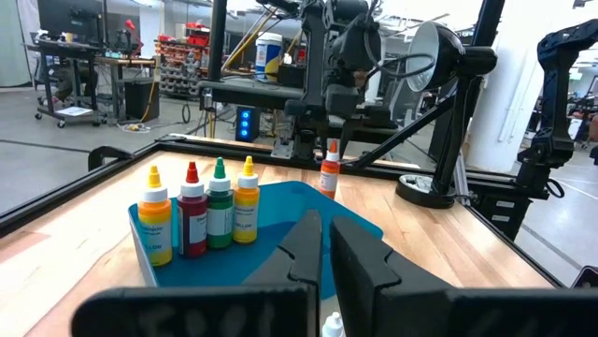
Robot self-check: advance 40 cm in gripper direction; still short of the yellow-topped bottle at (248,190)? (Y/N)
N.

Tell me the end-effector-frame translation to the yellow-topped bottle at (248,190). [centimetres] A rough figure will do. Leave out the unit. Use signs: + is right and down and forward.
-8, 11, 28

